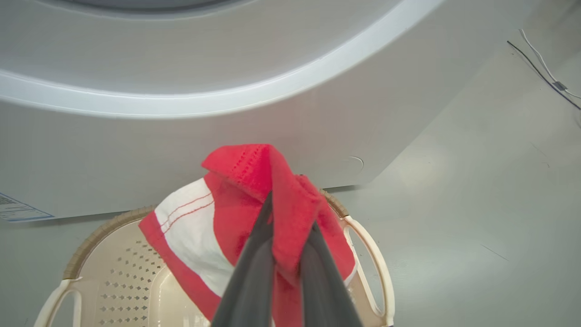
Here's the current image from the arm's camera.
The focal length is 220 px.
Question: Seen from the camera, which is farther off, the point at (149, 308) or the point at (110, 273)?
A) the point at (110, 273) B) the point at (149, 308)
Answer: B

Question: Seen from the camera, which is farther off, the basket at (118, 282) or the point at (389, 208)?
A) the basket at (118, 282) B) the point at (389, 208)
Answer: B

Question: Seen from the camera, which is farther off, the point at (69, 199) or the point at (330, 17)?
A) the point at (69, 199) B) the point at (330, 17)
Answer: A

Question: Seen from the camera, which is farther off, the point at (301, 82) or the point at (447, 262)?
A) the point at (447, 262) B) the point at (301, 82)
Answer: A

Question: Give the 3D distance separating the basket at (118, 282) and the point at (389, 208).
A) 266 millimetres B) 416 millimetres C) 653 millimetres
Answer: B

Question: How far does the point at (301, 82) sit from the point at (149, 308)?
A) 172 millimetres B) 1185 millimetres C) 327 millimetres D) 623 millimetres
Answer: C

